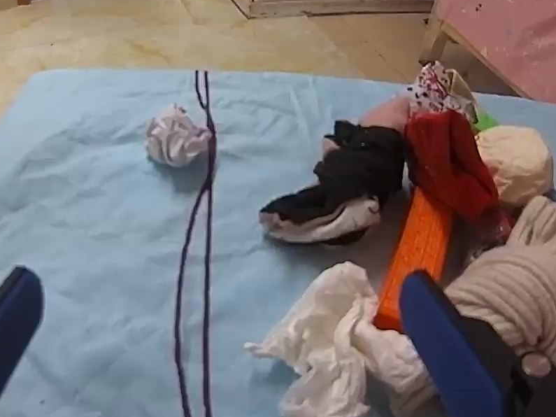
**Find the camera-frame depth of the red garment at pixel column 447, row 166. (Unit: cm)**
18.0

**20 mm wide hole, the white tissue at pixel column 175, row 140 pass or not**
no

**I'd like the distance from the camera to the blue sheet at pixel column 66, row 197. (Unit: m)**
0.227

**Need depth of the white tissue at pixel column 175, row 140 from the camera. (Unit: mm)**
235

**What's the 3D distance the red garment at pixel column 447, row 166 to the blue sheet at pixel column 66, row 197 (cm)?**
19.6

